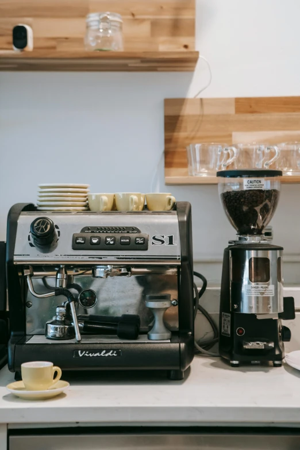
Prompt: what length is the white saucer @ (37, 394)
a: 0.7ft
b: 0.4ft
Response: b

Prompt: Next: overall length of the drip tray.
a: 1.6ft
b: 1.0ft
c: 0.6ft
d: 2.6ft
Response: b

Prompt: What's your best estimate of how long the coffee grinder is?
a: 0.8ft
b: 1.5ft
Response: b

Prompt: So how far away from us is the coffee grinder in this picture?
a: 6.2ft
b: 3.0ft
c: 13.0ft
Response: a

